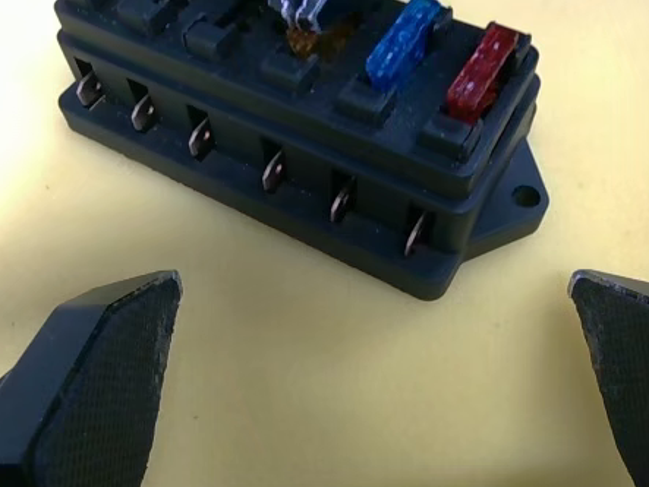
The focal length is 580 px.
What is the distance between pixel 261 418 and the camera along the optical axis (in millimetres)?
100

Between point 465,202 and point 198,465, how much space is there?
0.063 metres

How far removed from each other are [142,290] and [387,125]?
4.8 cm

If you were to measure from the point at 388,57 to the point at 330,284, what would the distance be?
4.4 centimetres

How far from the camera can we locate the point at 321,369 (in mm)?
106

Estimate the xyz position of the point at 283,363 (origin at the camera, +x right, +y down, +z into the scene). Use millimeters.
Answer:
(-8, 22, 106)

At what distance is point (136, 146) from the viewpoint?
0.403 ft

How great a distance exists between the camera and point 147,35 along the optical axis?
10.9cm

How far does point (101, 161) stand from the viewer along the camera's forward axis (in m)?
0.132

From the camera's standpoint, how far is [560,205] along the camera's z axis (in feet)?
0.401

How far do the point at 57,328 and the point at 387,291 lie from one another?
2.45 inches

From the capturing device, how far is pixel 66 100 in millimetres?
129

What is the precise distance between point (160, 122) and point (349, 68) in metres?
0.044

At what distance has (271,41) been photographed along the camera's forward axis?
10.6 cm

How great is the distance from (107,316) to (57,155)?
75 mm

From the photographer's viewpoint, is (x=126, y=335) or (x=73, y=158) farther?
(x=73, y=158)

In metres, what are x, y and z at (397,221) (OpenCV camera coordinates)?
(0.013, -0.004, 0.106)

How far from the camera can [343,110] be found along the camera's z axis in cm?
9.7

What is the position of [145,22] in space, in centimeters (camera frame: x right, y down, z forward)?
(-3.3, -4.1, 10.6)

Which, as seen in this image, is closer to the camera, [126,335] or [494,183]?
[126,335]

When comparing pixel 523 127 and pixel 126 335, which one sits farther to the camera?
pixel 523 127
